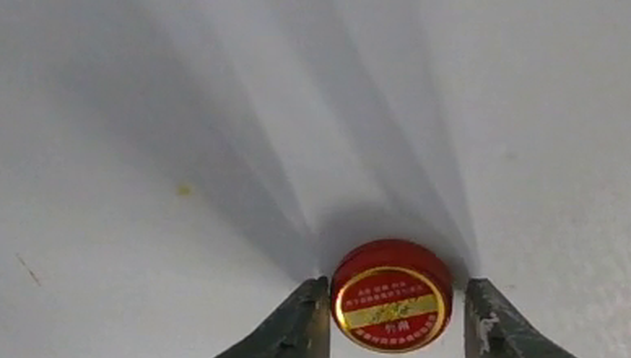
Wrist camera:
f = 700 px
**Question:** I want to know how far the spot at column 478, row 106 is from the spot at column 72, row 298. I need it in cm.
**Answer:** 10.2

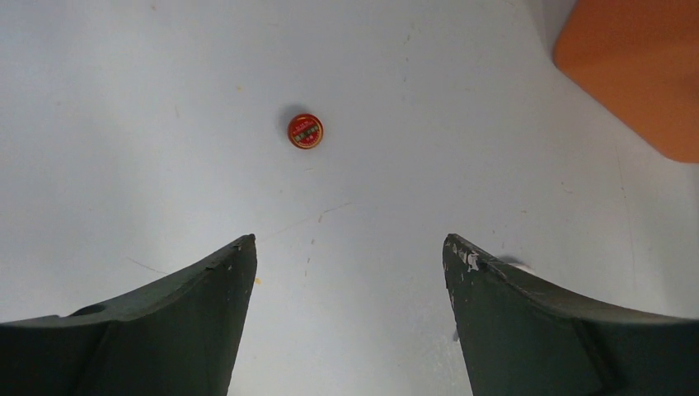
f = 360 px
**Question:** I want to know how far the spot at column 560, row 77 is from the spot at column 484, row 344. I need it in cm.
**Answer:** 30.3

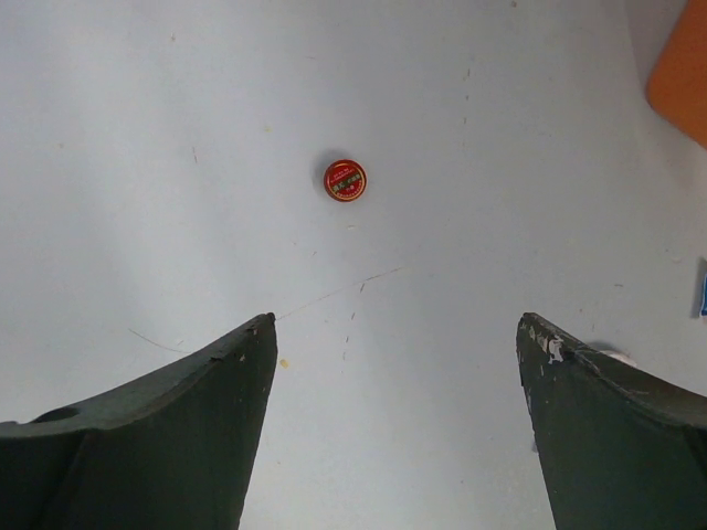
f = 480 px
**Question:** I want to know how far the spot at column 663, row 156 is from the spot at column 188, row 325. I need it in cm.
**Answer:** 35.3

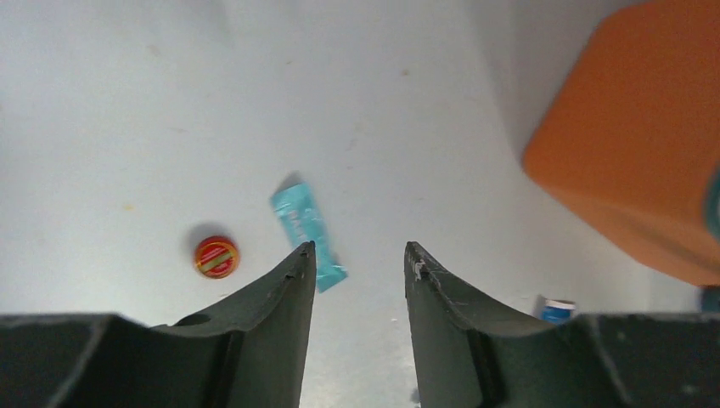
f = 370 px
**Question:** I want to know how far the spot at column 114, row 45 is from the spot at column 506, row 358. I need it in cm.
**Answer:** 22.0

